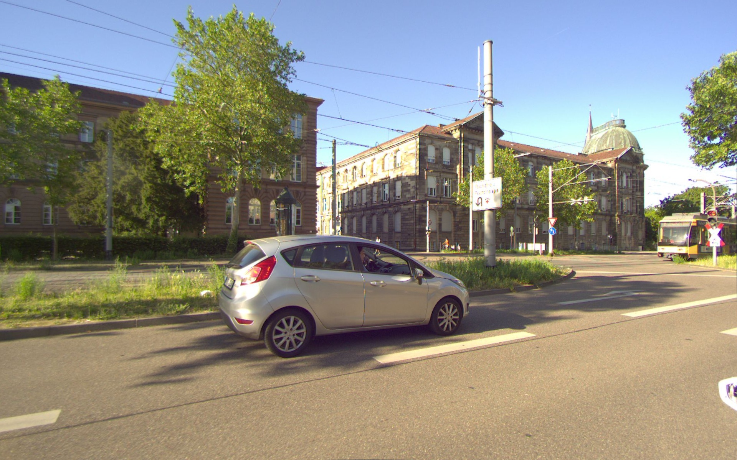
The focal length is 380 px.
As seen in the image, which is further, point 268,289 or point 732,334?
point 732,334

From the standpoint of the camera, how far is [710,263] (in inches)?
821

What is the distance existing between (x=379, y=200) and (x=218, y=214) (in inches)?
1076

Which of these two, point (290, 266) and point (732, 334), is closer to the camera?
point (290, 266)

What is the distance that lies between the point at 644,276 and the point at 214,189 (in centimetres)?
3473

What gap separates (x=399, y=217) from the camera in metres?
54.0

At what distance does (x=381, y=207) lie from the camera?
58334 millimetres

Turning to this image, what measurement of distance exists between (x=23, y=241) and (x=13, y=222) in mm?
24898

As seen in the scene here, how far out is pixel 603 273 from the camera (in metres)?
15.0

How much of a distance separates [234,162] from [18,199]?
90.6 ft

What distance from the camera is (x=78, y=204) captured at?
126 ft

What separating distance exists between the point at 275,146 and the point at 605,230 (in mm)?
69638

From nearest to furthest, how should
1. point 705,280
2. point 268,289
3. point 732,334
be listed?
point 268,289
point 732,334
point 705,280

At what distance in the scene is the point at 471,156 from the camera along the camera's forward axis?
179 ft

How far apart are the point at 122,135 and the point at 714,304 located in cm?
4238

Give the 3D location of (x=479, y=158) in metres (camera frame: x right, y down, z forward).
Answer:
(13.42, -8.83, 47.03)

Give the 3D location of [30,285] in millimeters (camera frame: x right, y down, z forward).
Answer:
(-6617, 973, 7329)

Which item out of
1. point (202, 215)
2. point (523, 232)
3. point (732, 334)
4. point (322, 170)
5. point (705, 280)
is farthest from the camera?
point (322, 170)

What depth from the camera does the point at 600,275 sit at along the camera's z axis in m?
14.2

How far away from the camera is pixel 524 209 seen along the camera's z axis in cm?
6117

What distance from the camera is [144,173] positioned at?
32.6m

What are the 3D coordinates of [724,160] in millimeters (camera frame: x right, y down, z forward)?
(23614, -4660, 25273)

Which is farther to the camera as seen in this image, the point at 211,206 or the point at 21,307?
the point at 211,206
